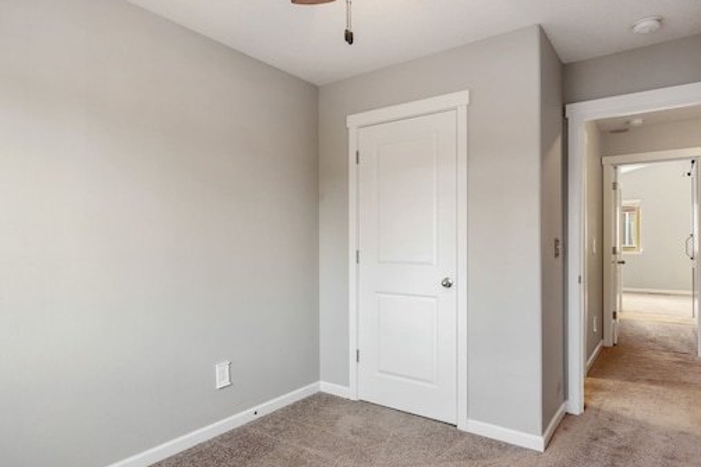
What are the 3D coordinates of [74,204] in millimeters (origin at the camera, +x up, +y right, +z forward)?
(136, -1293, 2006)

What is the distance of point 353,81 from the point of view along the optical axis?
3332 millimetres

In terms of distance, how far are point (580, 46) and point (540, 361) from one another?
1978mm

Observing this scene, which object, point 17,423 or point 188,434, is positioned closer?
point 17,423

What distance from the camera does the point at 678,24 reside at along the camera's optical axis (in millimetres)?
2607

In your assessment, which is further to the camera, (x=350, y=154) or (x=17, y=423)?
(x=350, y=154)

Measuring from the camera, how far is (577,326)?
10.0 ft

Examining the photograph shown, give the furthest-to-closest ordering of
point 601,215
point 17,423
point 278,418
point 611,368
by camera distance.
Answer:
point 601,215, point 611,368, point 278,418, point 17,423

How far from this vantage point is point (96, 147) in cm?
210

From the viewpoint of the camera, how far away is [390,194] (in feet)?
10.3

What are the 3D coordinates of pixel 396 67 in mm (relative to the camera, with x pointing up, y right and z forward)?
(1148, 314, 3118)

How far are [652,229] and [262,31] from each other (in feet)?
32.0

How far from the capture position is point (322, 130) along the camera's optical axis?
349cm

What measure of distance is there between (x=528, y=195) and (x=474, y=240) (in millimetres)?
407

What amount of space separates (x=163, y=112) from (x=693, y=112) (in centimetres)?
463

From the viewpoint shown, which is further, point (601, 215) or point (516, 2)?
point (601, 215)

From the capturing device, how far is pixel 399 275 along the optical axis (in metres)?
3.09

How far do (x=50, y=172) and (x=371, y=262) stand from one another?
2036mm

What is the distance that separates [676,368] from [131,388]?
181 inches

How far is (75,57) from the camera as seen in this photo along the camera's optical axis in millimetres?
2040

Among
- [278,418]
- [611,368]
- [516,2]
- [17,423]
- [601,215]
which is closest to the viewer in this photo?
[17,423]

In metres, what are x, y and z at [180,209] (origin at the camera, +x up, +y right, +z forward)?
(0.13, -0.98, 2.47)

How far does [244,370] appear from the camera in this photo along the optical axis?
2.83 m
